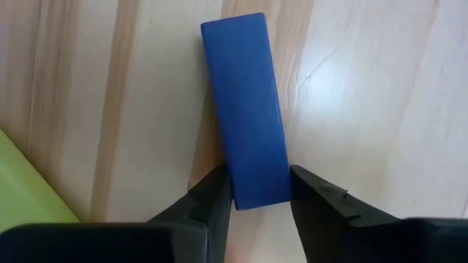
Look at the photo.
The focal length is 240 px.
Q1. how long the blue bar in real life
I need it in mm.
A1. 74 mm

Q2. I'm curious how wide the blue bar is. I need it in mm.
A2. 24 mm

